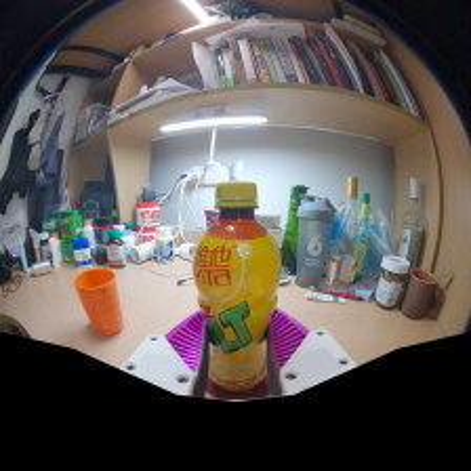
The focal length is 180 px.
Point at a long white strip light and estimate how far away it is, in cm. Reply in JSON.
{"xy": [223, 120], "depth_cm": 41.8}
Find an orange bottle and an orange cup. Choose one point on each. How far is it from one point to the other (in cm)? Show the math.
Orange bottle: pixel (238, 263), depth ≈ 9.7 cm
Orange cup: pixel (97, 289), depth ≈ 18.3 cm
Difference in the image plane ≈ 19.5 cm
Depth difference = 18.3 - 9.7 = 8.6 cm
Straight-line distance = sqrt(difference in the image plane^2 + depth difference^2) = sqrt(19.5^2 + 8.6^2) = 21.3 cm
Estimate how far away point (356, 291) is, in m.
0.363
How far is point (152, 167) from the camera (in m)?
0.817
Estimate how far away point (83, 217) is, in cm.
58.2
